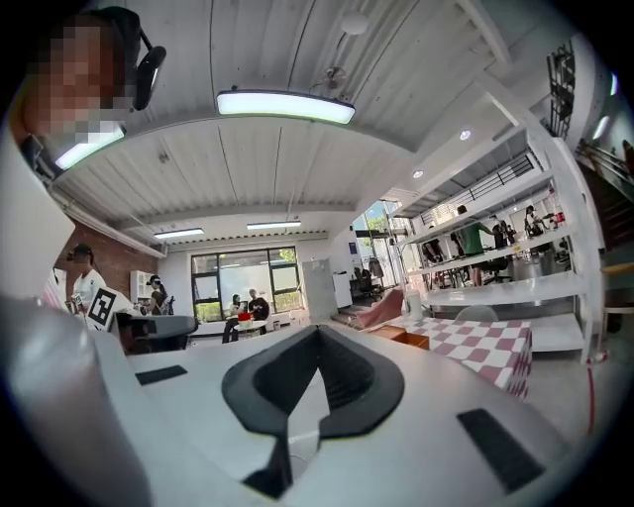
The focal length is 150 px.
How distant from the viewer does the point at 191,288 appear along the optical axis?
12.767 ft

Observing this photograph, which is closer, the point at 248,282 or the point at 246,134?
the point at 246,134

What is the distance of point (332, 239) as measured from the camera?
17.494 ft

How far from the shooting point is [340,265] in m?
5.349

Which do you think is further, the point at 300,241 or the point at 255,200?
the point at 300,241

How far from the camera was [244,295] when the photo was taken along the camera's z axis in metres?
4.415

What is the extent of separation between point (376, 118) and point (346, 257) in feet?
14.780

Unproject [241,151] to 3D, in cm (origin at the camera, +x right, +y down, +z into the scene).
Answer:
(-103.1, -134.2, 163.0)

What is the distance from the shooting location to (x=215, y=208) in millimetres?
2647

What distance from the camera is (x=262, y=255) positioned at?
4.882 meters

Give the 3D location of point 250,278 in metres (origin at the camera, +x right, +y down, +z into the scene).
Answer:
(-2.251, 0.874, 4.597)

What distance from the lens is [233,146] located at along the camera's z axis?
1520 millimetres

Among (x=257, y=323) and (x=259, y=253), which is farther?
(x=259, y=253)

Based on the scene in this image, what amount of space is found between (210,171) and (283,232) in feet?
10.198

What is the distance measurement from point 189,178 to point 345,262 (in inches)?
196.32

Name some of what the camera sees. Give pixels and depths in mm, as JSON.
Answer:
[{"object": "box", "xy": [406, 338], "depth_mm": 559}]

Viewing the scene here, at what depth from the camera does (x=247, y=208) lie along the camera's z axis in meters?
2.859

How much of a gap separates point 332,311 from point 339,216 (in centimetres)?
289.6
